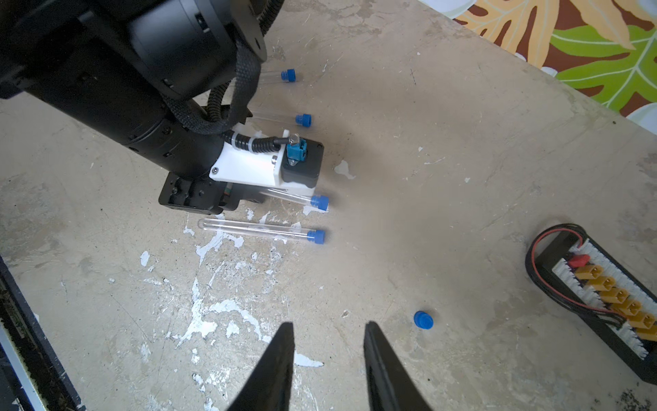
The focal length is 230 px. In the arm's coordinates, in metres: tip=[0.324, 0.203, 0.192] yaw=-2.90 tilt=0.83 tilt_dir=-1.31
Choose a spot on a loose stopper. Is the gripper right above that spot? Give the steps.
Loose stopper: pixel (423, 319)
Going straight down, the gripper lands at: (331, 313)
Offset right in the image: about 0.097 m
Offset up in the image: about -0.003 m
Image right, in the arm's axes = (cos(yaw), sin(yaw)) = (cos(-2.90), sin(-2.90)) = (-0.971, -0.239)
Image up, in the arm's axes = (-sin(yaw), cos(yaw)) = (0.239, -0.971)
Move = offset right * image right + offset up * image up = 0.097 * (-0.971, -0.239) + (-0.003) * (0.239, -0.971) = (-0.095, -0.020) m
Goal = tip + move = (0.324, 0.203) + (-0.095, -0.020) = (0.229, 0.183) m
Length of the move = sqrt((-0.095)^2 + (-0.020)^2) = 0.097 m
Lined up (within 0.02 m)? 0.097 >= 0.02, so no
